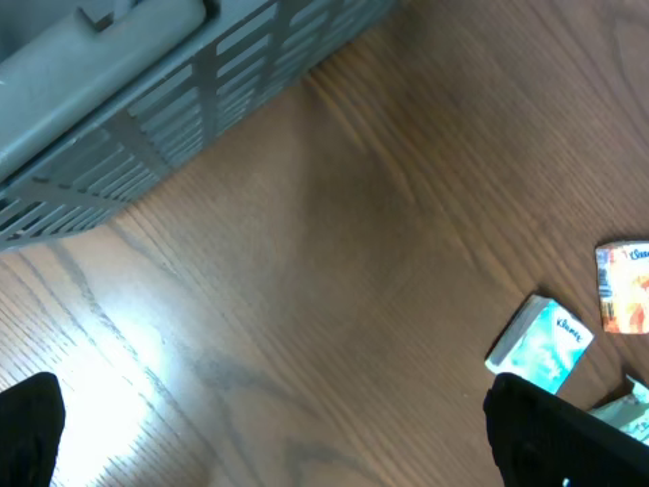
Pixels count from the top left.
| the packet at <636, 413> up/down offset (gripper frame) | 20.9 cm down |
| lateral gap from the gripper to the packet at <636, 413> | 29.9 cm right |
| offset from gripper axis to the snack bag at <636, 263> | 29.7 cm right; 9.7 cm down |
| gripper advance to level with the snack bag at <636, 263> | 24.1 cm |
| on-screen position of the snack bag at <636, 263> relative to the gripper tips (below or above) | above |
